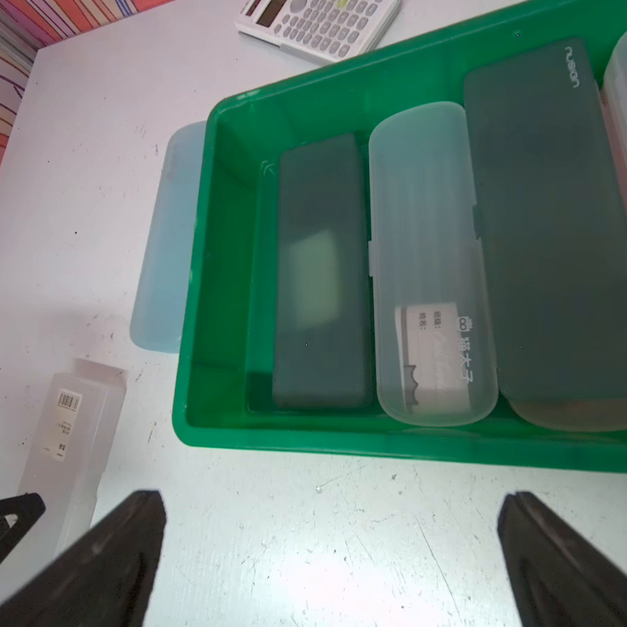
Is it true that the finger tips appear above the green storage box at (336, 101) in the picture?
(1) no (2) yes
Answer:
1
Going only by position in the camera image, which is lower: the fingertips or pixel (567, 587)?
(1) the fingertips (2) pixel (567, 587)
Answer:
2
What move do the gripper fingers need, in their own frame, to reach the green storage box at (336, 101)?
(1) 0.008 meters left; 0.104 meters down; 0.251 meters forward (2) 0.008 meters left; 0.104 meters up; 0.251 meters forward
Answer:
2
